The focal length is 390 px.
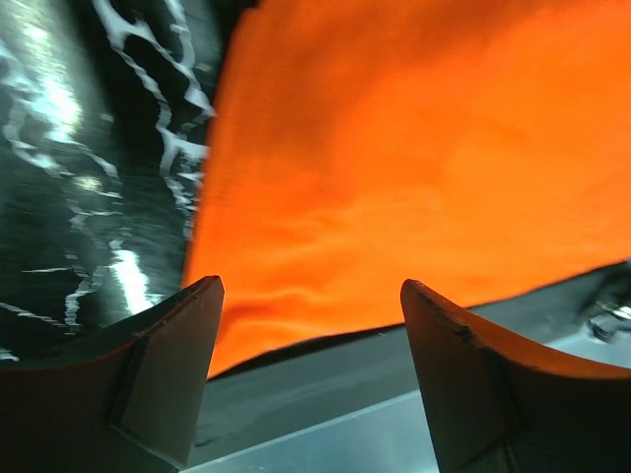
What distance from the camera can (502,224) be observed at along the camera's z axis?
0.239m

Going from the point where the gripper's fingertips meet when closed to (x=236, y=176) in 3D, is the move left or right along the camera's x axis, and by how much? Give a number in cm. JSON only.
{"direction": "left", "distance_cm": 3.3}

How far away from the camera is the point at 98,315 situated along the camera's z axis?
0.639 feet

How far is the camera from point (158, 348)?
9.2cm

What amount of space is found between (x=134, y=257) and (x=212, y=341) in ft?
0.227

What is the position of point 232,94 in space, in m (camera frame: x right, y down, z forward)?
(-0.032, -0.056, 0.147)

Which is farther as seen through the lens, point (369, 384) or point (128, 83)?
point (369, 384)

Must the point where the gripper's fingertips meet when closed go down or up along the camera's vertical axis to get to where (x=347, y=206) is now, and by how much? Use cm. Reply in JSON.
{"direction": "up", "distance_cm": 3.6}

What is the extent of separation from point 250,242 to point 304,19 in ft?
0.329

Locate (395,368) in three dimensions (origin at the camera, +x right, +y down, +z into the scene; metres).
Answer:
(0.072, 0.116, 0.349)

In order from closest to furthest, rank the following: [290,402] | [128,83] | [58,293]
[128,83], [58,293], [290,402]

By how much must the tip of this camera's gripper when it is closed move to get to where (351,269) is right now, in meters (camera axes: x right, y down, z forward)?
(0.022, -0.002, 0.076)

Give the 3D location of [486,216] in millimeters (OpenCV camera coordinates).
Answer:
(101, -14, 228)

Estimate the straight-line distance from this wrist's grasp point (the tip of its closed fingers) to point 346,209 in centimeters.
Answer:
5.5

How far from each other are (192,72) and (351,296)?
6.03 inches

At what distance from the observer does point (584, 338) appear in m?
0.487

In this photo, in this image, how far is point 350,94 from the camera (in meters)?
0.155

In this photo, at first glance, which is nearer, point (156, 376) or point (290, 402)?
point (156, 376)

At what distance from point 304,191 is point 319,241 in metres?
0.035

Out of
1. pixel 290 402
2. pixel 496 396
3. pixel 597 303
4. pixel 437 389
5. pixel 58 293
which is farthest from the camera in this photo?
pixel 597 303

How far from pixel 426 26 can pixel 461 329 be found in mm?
118

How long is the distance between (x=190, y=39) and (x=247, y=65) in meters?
0.021

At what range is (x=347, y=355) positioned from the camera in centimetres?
30.5

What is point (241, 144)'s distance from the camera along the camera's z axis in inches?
6.25

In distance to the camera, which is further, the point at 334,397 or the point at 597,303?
the point at 597,303

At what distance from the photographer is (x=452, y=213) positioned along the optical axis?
21.5cm

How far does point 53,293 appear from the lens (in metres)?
0.177
